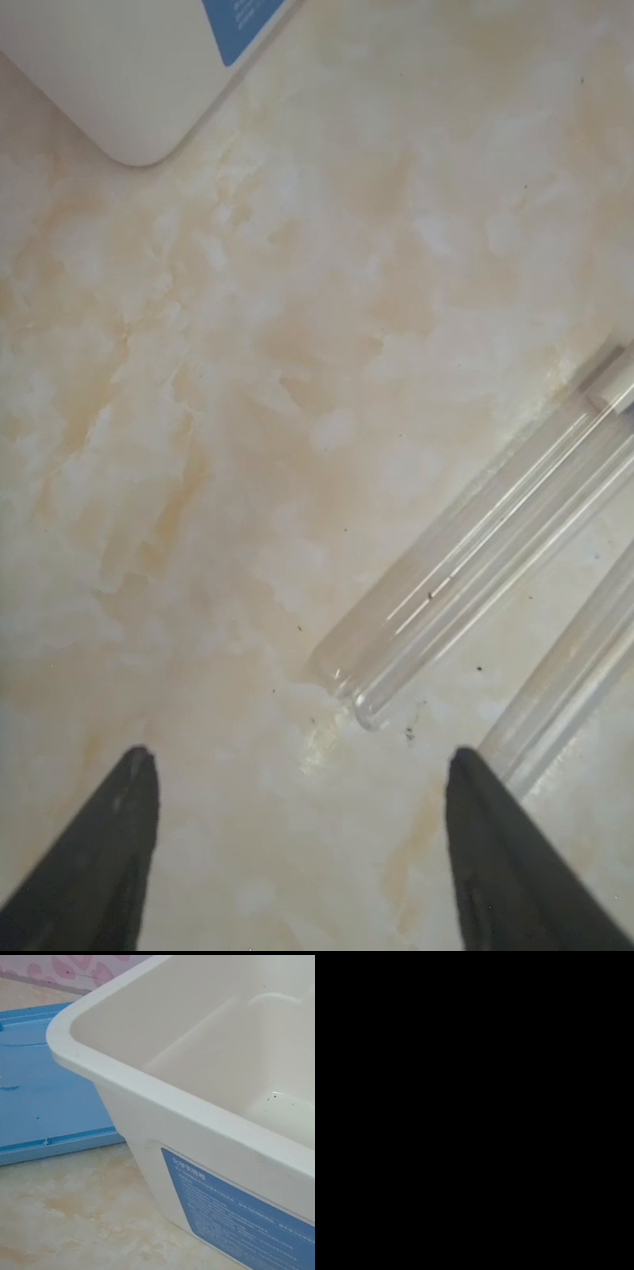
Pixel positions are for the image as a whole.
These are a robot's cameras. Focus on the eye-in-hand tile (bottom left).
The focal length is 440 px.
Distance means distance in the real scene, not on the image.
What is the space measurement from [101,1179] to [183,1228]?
10.5 cm

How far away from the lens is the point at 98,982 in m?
0.718

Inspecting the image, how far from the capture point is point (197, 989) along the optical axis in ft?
1.158

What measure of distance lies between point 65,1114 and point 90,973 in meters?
0.286

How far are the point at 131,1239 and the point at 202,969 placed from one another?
210 millimetres

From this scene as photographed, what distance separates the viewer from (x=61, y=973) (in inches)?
29.55

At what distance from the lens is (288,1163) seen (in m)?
0.178

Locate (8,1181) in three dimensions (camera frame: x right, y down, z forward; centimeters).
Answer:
(-12.8, 6.4, 45.6)

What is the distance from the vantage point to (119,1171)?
17.17 inches

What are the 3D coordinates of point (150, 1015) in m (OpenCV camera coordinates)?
(-0.001, -0.061, 0.327)

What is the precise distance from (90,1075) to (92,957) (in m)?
0.481

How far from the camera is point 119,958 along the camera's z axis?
67.0cm

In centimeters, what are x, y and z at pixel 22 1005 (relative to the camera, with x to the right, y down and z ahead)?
(-16.7, -12.8, 69.3)

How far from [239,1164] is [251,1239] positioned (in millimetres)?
77

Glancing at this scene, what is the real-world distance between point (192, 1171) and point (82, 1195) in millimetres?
180

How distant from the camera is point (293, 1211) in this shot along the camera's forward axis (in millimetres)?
218

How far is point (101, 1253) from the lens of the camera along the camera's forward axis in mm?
376

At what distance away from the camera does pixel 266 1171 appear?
8.28 inches
